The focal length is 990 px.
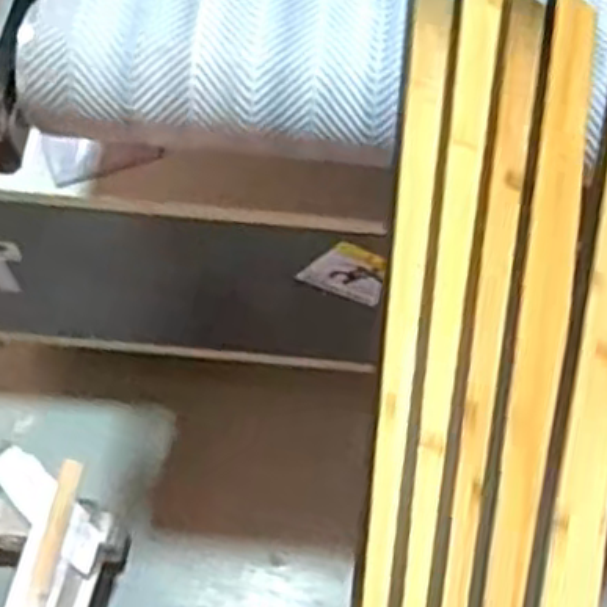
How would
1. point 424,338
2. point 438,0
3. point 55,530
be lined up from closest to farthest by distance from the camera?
1. point 424,338
2. point 438,0
3. point 55,530

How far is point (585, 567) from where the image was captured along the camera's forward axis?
529 millimetres

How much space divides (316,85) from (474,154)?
0.483 feet

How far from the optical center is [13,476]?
1391 mm

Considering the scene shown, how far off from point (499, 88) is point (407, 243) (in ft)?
0.47

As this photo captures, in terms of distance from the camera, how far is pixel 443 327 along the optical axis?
595 mm

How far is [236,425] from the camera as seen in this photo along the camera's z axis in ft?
4.90

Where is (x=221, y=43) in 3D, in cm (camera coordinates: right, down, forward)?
(-6.2, -19.7, 73.7)

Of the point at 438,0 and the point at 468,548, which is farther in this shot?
the point at 438,0

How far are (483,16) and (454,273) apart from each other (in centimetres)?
21.7

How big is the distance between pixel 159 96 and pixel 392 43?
0.18 meters

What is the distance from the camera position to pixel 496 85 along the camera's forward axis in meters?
0.68

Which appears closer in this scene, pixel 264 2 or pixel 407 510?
pixel 407 510

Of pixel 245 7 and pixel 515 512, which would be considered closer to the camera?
pixel 515 512

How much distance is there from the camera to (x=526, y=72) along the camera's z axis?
2.229 feet

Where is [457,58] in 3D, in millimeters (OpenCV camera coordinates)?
(109, -174, 687)

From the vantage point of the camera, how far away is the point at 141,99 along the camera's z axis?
2.429 ft

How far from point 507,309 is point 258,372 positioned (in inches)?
35.93

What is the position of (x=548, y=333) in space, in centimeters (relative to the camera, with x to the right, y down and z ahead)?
(14.7, 1.8, 59.1)

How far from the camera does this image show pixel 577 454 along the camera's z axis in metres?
0.55

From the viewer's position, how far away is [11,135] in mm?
778

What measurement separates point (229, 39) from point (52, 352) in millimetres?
911

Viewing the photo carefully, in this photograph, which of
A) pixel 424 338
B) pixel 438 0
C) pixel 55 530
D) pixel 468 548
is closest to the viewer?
pixel 468 548
